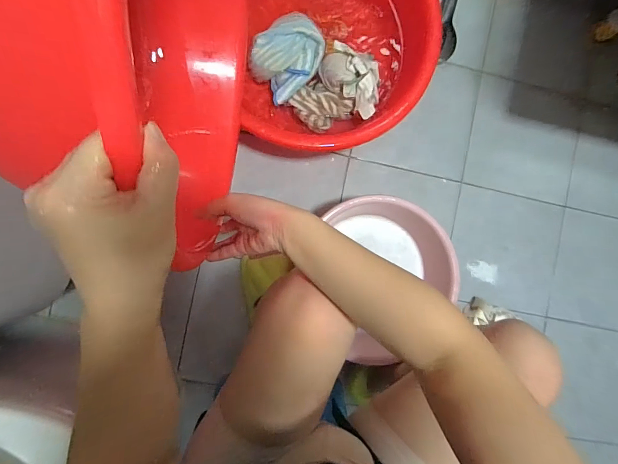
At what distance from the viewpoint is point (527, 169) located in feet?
2.889

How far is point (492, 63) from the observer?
2.792 ft

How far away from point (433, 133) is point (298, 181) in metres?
0.391

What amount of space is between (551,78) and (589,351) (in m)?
0.740

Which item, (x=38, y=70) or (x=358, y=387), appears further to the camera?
(x=358, y=387)

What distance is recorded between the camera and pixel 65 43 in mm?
228

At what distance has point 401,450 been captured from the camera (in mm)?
462

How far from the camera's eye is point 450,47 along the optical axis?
84.4 centimetres

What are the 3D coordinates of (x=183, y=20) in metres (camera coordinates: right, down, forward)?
(-0.200, -0.337, 0.526)

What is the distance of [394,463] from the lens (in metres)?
0.460

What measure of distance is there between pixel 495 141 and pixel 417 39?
352 mm

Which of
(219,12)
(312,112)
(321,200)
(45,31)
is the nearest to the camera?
(45,31)

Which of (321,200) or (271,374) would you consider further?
(321,200)

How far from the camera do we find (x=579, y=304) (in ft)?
3.004

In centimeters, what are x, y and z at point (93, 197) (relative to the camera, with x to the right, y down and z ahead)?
(-11.1, -1.8, 17.1)

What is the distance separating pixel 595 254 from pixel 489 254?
312mm

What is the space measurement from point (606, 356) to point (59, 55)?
1.295 m

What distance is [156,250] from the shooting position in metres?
0.197

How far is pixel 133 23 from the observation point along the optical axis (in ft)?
1.594

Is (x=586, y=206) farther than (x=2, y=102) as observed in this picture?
Yes

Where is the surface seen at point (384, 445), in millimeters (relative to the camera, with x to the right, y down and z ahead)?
(106, 300, 474)

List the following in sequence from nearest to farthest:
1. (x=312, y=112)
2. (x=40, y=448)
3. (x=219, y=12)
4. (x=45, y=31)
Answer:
(x=45, y=31)
(x=40, y=448)
(x=219, y=12)
(x=312, y=112)

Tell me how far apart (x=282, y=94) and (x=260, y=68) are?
0.078 m
